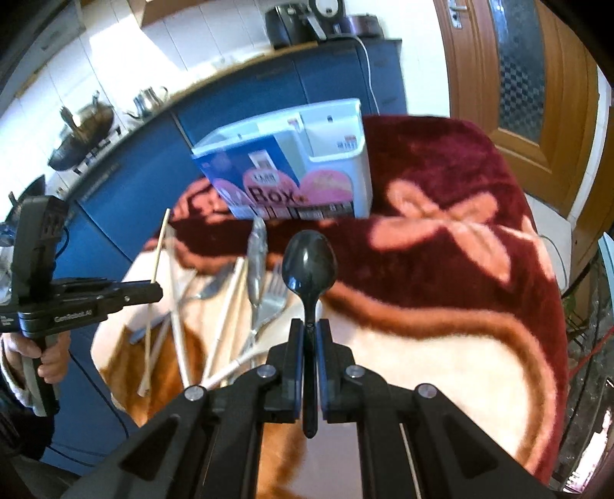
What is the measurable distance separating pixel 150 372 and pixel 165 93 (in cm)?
110.2

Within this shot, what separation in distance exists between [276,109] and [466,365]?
86.6 cm

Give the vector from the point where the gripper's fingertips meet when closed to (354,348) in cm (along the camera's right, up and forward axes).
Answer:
(3.2, -2.2, 3.0)

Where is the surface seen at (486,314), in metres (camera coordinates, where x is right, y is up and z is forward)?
(0.136, -0.036, 0.138)

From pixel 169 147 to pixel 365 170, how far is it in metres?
0.614

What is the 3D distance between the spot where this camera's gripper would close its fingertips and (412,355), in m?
0.077

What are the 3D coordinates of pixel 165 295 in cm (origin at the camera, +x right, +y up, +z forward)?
(-17.8, -3.6, 25.5)

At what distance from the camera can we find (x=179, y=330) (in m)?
0.216

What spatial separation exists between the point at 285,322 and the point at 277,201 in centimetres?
13.0

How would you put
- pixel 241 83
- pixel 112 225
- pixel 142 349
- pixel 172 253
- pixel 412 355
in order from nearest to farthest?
pixel 412 355
pixel 142 349
pixel 172 253
pixel 112 225
pixel 241 83

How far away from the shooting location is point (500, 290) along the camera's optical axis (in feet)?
0.468

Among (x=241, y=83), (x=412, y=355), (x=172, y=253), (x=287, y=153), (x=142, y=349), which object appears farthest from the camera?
(x=241, y=83)

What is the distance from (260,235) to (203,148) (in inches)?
4.72

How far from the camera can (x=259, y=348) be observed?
17.8cm

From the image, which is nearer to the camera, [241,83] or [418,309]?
[418,309]

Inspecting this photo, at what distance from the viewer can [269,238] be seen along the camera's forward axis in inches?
10.11

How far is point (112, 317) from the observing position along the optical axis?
0.892ft

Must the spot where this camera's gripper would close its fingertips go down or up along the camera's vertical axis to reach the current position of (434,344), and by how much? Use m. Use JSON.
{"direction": "down", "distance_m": 0.018}

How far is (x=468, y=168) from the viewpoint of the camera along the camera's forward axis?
0.235 meters

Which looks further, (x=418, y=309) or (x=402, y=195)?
(x=402, y=195)

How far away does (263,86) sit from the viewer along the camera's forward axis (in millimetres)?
607

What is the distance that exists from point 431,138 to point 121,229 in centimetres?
81.0

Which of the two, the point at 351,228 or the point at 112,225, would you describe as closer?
the point at 351,228

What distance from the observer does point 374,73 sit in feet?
2.750

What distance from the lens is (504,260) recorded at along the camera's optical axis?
15.5 centimetres

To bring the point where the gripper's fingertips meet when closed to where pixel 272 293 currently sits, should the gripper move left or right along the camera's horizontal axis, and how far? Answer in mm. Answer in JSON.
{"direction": "left", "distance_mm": 31}

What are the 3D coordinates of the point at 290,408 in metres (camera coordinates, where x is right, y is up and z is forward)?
(-0.005, -0.043, 0.062)
